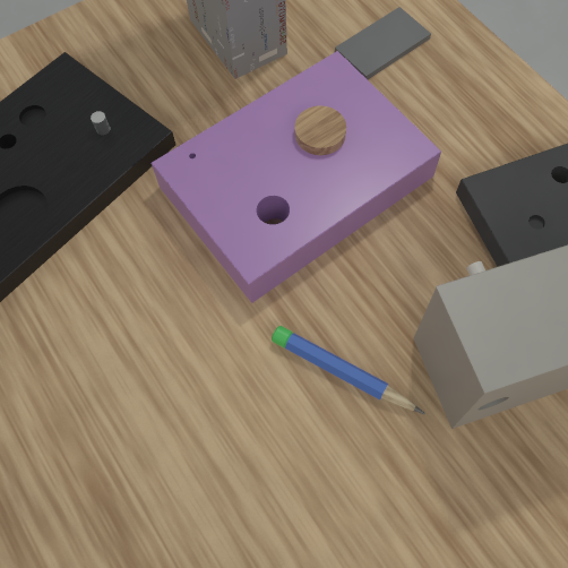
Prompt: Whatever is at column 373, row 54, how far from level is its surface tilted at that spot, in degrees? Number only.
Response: 0

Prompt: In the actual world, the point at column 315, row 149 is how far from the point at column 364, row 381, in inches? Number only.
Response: 6

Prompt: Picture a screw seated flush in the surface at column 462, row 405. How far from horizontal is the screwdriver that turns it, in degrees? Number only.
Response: 0

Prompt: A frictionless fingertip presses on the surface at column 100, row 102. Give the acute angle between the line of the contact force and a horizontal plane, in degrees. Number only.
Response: 90

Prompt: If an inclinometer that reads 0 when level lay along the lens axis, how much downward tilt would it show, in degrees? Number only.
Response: 66

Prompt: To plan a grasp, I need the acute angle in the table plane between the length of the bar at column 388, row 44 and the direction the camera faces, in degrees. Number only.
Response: 55

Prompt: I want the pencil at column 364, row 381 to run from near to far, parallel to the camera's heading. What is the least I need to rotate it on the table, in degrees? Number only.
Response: 57

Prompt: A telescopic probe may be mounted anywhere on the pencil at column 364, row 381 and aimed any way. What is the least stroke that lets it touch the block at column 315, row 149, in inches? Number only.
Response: 1

